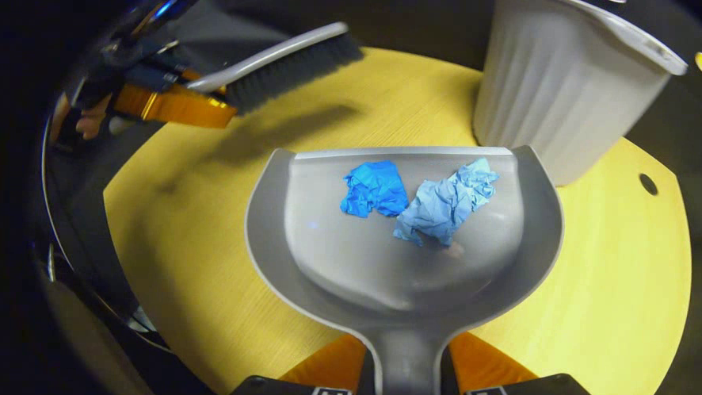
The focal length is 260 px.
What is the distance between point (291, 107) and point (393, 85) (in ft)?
0.56

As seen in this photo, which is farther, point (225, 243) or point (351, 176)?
point (225, 243)

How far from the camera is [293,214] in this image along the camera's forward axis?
192mm

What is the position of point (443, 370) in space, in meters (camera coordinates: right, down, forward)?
(0.034, 0.082, 0.078)

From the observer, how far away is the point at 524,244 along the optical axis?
0.14 metres

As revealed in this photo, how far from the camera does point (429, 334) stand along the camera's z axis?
0.343 feet

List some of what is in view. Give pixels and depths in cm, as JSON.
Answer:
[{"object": "ribbed white garbage bin", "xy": [561, 82], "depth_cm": 13.1}, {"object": "dustpan", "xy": [402, 241], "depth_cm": 16.7}]

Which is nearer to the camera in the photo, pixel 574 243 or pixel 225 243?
pixel 574 243

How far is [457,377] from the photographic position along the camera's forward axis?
0.07m

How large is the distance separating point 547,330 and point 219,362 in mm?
308

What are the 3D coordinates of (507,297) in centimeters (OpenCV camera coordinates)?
(8.2, 6.1, 10.8)

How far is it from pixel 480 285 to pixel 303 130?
30.0 centimetres

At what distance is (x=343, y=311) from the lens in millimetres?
139

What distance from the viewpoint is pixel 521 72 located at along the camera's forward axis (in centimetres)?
15.6

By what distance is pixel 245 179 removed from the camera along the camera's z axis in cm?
29.9

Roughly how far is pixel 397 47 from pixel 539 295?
1.987ft

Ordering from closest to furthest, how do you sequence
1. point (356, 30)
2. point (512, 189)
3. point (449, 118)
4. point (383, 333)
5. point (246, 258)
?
1. point (383, 333)
2. point (512, 189)
3. point (246, 258)
4. point (449, 118)
5. point (356, 30)

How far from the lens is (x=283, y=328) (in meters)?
0.19
